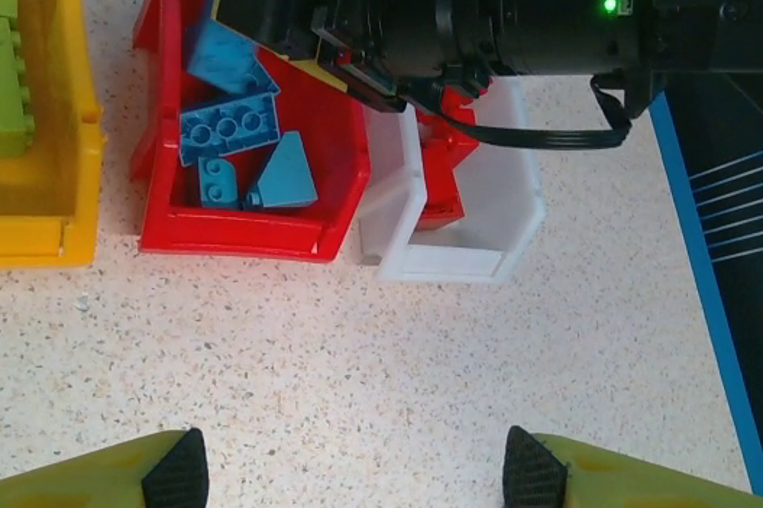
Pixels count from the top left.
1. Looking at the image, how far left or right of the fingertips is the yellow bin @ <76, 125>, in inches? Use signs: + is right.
-5.1
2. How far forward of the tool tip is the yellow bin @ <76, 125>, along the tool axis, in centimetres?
18.3
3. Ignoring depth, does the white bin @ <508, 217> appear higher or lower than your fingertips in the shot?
higher
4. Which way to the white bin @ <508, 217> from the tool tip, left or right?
right
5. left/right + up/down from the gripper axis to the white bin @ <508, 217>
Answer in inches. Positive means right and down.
(4.5, 3.8)
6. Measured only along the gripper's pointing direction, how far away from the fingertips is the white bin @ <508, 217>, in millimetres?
326
